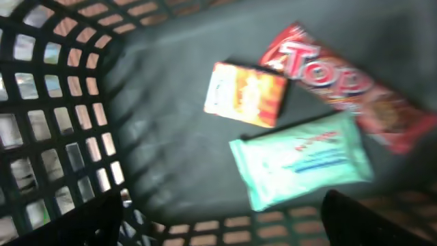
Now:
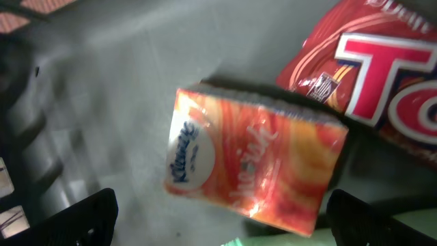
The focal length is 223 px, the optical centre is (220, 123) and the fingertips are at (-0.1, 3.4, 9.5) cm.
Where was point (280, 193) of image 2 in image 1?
[260, 106]
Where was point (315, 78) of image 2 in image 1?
[273, 60]
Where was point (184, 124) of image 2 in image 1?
[218, 77]
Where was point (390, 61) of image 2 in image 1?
[301, 53]
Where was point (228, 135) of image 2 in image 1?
[238, 82]
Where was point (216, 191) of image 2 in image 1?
[232, 108]
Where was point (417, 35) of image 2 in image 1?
[310, 43]
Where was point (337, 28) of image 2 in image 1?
[281, 40]
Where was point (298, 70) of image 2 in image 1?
[267, 57]
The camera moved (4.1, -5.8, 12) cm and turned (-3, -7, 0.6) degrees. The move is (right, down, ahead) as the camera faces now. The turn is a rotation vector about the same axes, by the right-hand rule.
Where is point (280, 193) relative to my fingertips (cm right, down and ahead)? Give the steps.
In image 1: (260, 106)
Lens distortion: small
With the camera's turn undone = (260, 106) rotated by (3, 7, -0.6) degrees = (289, 93)
Shift in y = 93 - 193 = -100 px
Pixels from centre = 93 - 123 = -30 px
Depth = (focal length * move down - pixels from centre * move ahead) / shift = (223 * (-5.8) - (-30) * 12) / (-100) = (-1293.4 - (-360)) / (-100) = -933.4 / (-100) = 9.3 cm
Right of the camera = (x - centre x) * depth / focal length = (280 - 220) * 9.3 / 223 = 2.5 cm
Down from the camera = (y - centre y) * depth / focal length = (193 - 123) * 9.3 / 223 = 2.9 cm
Offset = (right, down, depth) - fingertips = (2.5, 2.9, 9.3) - (-0.1, 3.4, 9.5) = (2.6, -0.5, -0.2) cm
Between the fingers? maybe
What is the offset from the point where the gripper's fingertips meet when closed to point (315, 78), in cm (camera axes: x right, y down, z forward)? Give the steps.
In image 1: (273, 60)
Lens distortion: small
With the camera's turn undone = (273, 60) rotated by (3, 7, -0.6) degrees = (303, 44)
Shift in y = 44 - 78 = -34 px
Pixels from centre = 44 - 123 = -79 px
Depth = (focal length * move down - pixels from centre * move ahead) / shift = (223 * (-5.8) - (-79) * 12) / (-34) = (-1293.4 - (-948)) / (-34) = -345.4 / (-34) = 10.2 cm
Right of the camera = (x - centre x) * depth / focal length = (315 - 220) * 10.2 / 223 = 4.3 cm
Down from the camera = (y - centre y) * depth / focal length = (78 - 123) * 10.2 / 223 = -2.1 cm
Offset = (right, down, depth) - fingertips = (4.3, -2.1, 10.2) - (-0.1, 3.4, 9.5) = (4.4, -5.5, 0.7) cm
Between the fingers? no
